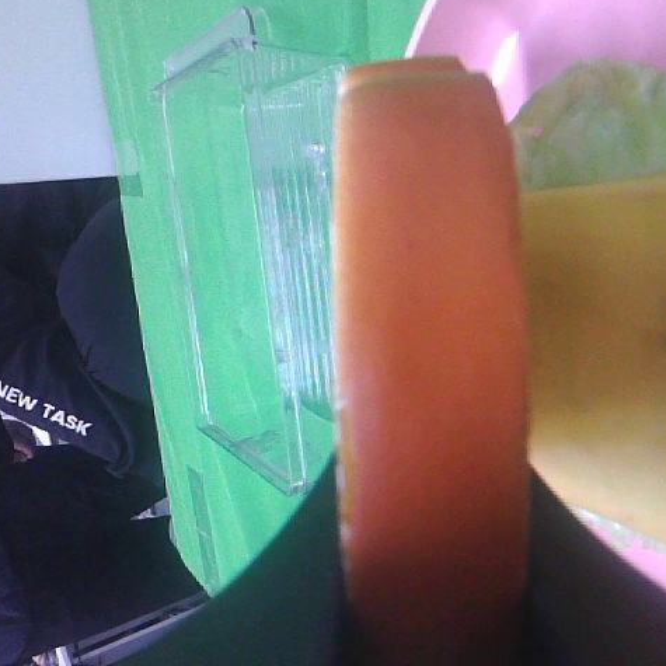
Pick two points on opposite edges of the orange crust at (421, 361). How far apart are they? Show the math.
Real size: about 2.0 cm
Endpoints: (337, 363), (526, 360)
Apparent size = sqrt((526 - 337)^2 + (363 - 360)^2) = 189 px
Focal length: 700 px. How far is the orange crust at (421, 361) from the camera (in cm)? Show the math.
Distance from the camera = focal length * real size / apparent size = 700 * 2.0 / 189 = 7.4 cm
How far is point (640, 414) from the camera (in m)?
0.156
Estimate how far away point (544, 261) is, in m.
0.172
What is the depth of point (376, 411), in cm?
7.2
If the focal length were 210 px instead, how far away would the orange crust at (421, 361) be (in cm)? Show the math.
Distance from the camera = focal length * real size / apparent size = 210 * 2.0 / 189 = 2.2 cm
